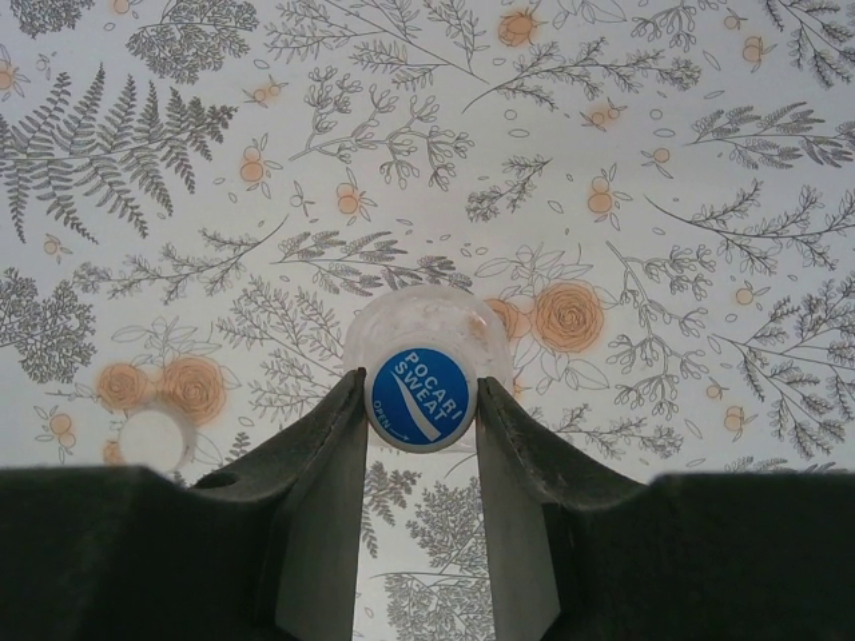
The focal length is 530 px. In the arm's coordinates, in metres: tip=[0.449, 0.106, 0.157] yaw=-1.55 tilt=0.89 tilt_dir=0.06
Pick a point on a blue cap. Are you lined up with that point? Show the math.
Blue cap: pixel (422, 401)
Where the gripper would land if lowered vertically: (423, 385)
Offset right in the picture ≈ 0.002 m
Offset up in the picture ≈ -0.002 m
Picture right, in the arm's axes = (cos(yaw), sin(yaw)) = (cos(-1.55), sin(-1.55)) = (0.021, -1.000)
Picture up, in the arm's axes = (-sin(yaw), cos(yaw)) = (1.000, 0.021)
Move = offset right · picture right + offset up · picture up = 0.002 · (0.021, -1.000) + (-0.002) · (1.000, 0.021) = (-0.002, -0.002) m
New position = tip + move = (0.449, 0.106) + (-0.002, -0.002) = (0.447, 0.104) m
Distance to move = √((-0.002)² + (-0.002)²) = 0.003 m
Lined up (within 0.02 m)? 0.003 < 0.02, so yes
